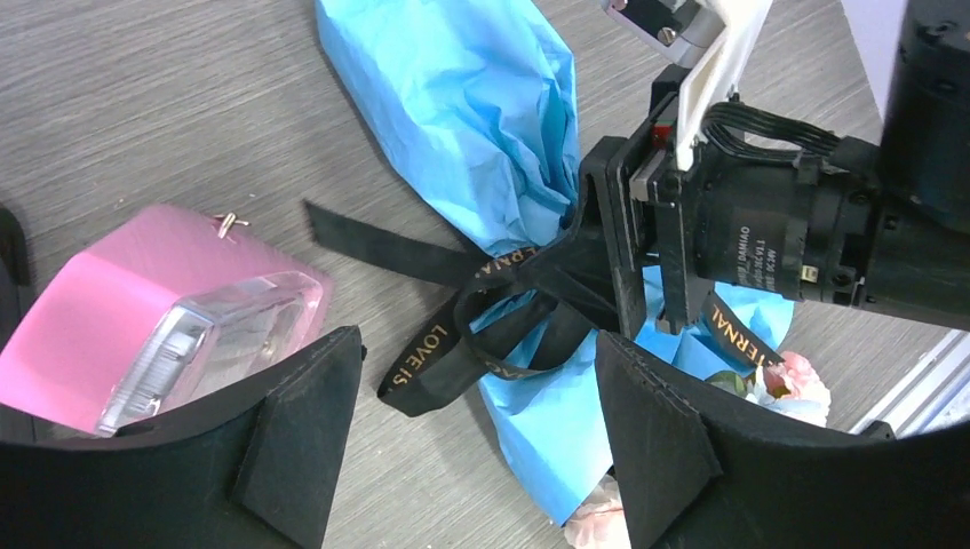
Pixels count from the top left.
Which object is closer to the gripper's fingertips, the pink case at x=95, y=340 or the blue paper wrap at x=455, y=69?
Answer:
the pink case
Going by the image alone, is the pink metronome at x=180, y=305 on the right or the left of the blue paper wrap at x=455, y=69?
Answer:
left
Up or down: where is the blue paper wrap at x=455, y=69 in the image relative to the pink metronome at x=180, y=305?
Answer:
up
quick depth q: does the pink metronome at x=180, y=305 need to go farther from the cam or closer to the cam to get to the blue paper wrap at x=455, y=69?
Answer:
farther
